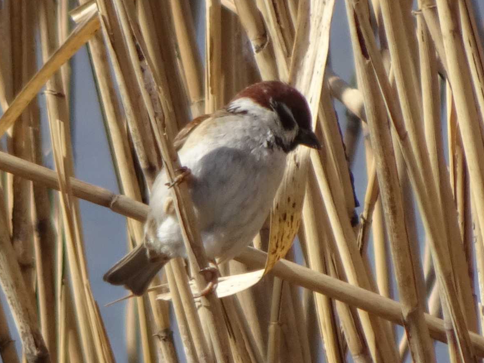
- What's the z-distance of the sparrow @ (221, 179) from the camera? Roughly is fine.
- 0.59 m or so.
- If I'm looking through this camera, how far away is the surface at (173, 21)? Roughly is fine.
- About 0.59 m.
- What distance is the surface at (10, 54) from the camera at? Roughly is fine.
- The surface at (10, 54) sits about 0.58 m away.
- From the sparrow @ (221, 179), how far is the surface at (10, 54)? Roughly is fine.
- My estimate is 0.11 m.
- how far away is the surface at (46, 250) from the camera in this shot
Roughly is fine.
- The camera is 0.60 m from the surface at (46, 250).
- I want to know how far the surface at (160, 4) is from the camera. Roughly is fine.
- Maybe 0.58 m.
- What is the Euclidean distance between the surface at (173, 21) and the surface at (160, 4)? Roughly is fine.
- 0.01 m or so.
